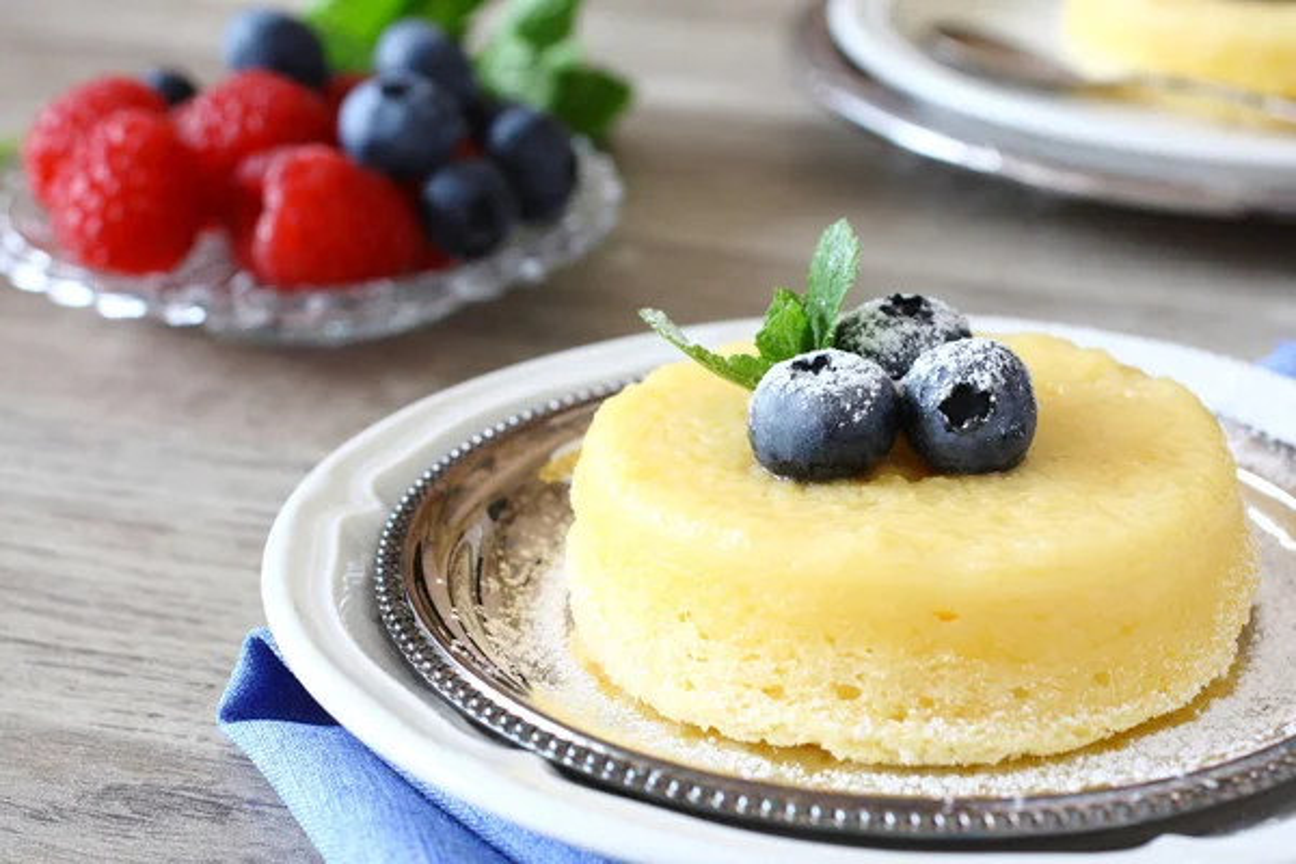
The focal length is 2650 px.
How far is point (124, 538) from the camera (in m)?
0.348
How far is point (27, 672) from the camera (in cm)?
31.3
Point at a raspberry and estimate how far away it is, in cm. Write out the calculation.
Pixel: (331, 223)
Endpoints: (262, 214), (420, 234)
Span in the image = √((420 − 262)² + (234 − 214)²) = 159 px
Physical span ≈ 2.4 cm
Depth = focal length × physical span ÷ span in the image = 2650 × 2.4 ÷ 159 = 40.0 cm
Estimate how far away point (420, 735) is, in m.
0.263
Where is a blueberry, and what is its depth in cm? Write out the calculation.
Pixel: (824, 415)
Endpoints: (748, 430), (899, 400)
Span in the image = √((899 − 748)² + (430 − 400)²) = 154 px
Physical span ≈ 1.6 cm
Depth = focal length × physical span ÷ span in the image = 2650 × 1.6 ÷ 154 = 27.5 cm
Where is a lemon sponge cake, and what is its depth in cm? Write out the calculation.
Pixel: (912, 571)
Endpoints: (569, 577), (1249, 564)
Span in the image = √((1249 − 569)² + (577 − 564)²) = 680 px
Physical span ≈ 7.1 cm
Depth = focal length × physical span ÷ span in the image = 2650 × 7.1 ÷ 680 = 27.7 cm
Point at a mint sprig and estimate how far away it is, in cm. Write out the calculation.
Pixel: (783, 314)
Endpoints: (703, 366), (858, 266)
Span in the image = √((858 − 703)² + (366 − 266)²) = 184 px
Physical span ≈ 2.1 cm
Depth = focal length × physical span ÷ span in the image = 2650 × 2.1 ÷ 184 = 30.2 cm
